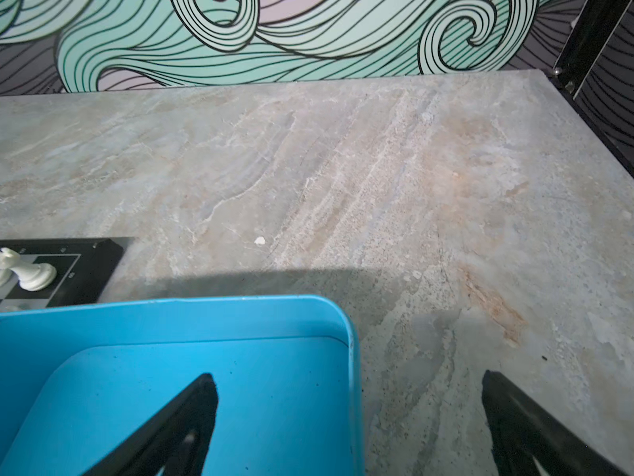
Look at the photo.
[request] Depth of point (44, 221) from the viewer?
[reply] 26.9 centimetres.
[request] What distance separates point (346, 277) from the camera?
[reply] 18.9 centimetres.
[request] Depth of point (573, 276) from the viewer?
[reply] 16.2 centimetres.
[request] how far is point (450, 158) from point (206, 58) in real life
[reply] 37.5 centimetres.
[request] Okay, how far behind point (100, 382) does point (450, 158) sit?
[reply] 7.3 centimetres.
